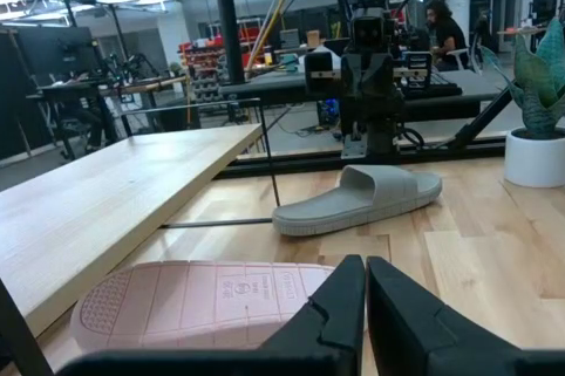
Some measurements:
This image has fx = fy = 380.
1. How much lateral travel brings the tool tip in line with the grey slide near (x=381, y=191), in inches?
2.3 in right
2. Along the approach axis only, how far from the fingertips to the grey slide near (x=381, y=191), in inches?
15.7 in
